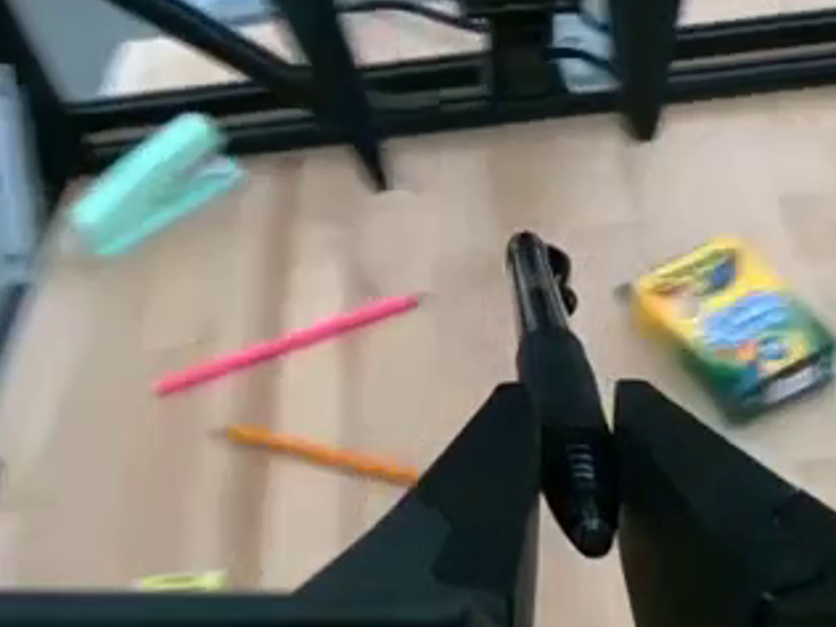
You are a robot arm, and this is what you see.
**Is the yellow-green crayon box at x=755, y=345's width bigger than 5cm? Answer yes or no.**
yes

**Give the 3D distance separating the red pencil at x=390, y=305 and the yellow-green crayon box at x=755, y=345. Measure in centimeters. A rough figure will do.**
22

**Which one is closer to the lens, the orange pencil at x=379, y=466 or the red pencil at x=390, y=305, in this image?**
orange pencil

